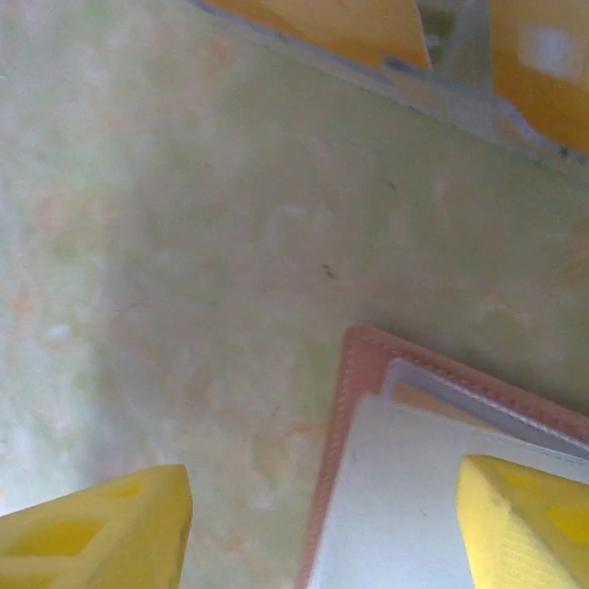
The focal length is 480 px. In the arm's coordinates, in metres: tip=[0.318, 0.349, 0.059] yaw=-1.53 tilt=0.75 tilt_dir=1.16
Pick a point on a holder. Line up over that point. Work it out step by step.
Holder: pixel (362, 368)
Going straight down, the gripper lands at: (423, 418)
Offset right in the picture ≈ -0.019 m
Offset up in the picture ≈ 0.010 m
Picture right, in the arm's axes = (cos(yaw), sin(yaw)) = (cos(-1.53), sin(-1.53)) = (0.041, -0.999)
Picture up, in the arm's axes = (-sin(yaw), cos(yaw)) = (0.999, 0.041)
Move = offset right × picture right + offset up × picture up = -0.019 × (0.041, -0.999) + 0.010 × (0.999, 0.041) = (0.009, 0.019) m
Target = tip + move = (0.318, 0.349) + (0.009, 0.019) = (0.327, 0.368) m
Distance to move = √(0.009² + 0.019²) = 0.021 m
Lined up before moving (within 0.02 m)? 0.021 ≥ 0.02, so no
